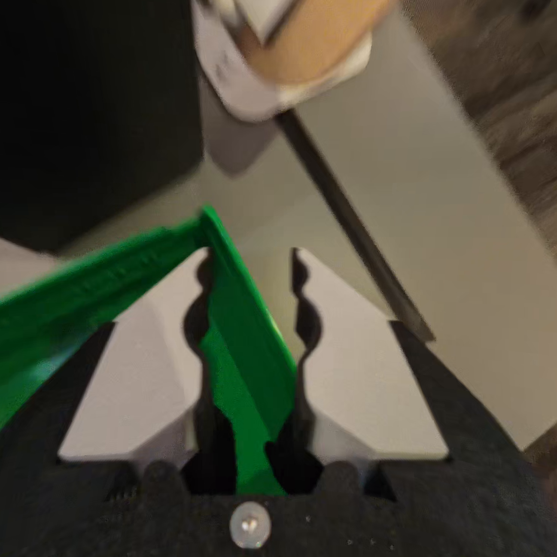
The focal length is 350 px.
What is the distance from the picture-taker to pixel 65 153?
7.39 inches

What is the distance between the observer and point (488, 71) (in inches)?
46.62

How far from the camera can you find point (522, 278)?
0.369 meters

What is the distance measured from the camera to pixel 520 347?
0.359 metres

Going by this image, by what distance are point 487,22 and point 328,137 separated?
1.270 m

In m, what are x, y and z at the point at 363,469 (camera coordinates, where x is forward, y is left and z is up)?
(0.064, -0.015, -0.035)

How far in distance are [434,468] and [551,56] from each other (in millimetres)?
1651

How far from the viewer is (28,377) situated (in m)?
0.268

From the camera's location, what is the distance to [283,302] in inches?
12.56

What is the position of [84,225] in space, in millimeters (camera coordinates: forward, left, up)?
(272, 159, 42)

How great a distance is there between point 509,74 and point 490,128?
0.206 metres

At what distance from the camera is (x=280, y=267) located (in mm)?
323

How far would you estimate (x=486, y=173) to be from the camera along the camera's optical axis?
0.377 metres

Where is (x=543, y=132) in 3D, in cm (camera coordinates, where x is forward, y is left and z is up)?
(119.4, -84.5, 46.6)

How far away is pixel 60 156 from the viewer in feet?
0.610
